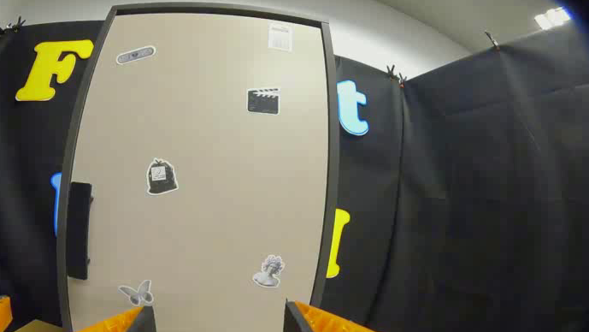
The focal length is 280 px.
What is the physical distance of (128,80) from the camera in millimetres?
329

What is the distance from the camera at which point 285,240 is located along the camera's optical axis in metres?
0.347

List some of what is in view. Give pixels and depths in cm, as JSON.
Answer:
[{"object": "shut cabinet door", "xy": [201, 211], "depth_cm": 32.6}]

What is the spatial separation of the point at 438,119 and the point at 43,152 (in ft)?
4.869

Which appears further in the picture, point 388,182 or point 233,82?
point 388,182

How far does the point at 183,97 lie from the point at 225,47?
11.6 centimetres

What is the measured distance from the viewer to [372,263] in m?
1.031

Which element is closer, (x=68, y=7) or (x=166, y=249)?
(x=166, y=249)

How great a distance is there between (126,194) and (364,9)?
1.971m

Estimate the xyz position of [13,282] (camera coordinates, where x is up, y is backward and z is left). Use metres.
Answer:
(-0.435, -0.446, 0.874)

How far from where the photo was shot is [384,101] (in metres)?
1.197

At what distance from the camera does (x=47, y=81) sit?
0.653 m

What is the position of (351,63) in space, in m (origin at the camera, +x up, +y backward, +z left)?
(0.530, -1.188, -0.293)

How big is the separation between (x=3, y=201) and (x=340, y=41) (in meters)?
1.675

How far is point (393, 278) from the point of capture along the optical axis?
0.998 meters

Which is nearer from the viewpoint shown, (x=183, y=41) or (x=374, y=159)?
(x=183, y=41)

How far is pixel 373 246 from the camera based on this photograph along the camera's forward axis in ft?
3.421

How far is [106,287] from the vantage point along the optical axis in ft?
0.889
